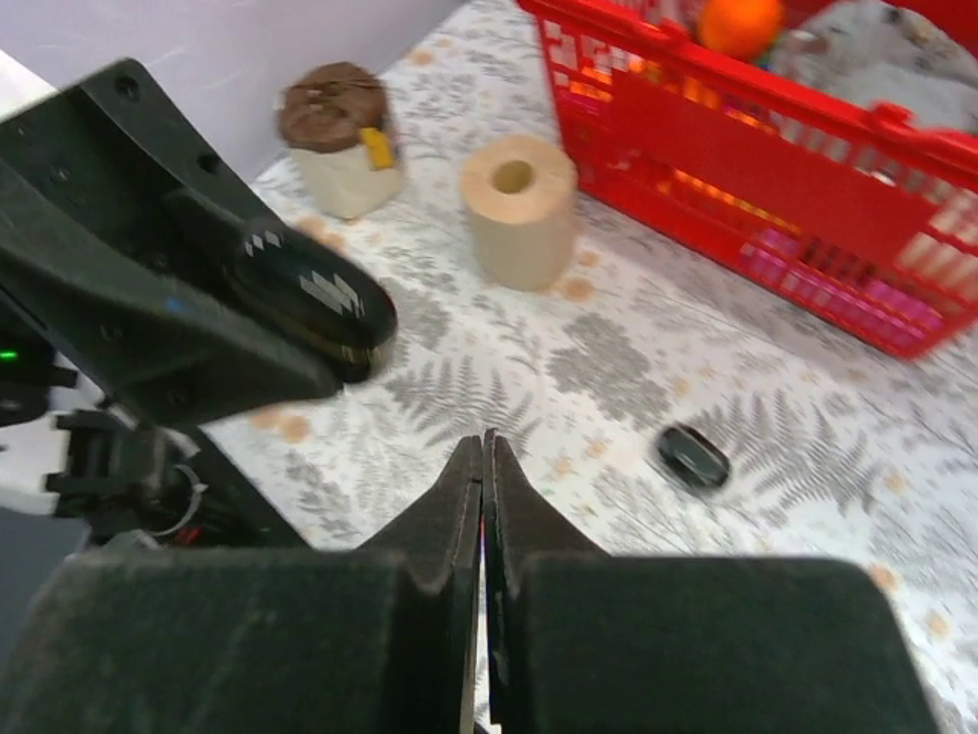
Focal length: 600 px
Measured along its longest side, the tan tape roll seen at column 517, row 182 is about one hundred forty-three millimetres.
The tan tape roll seen at column 517, row 182 is roughly ninety-seven millimetres across.
Measured across, the lid seen at column 338, row 100 comes to one hundred three millimetres.
Of the pair the lid seen at column 338, row 100 and the red basket seen at column 844, row 207, the one farther out is the lid.
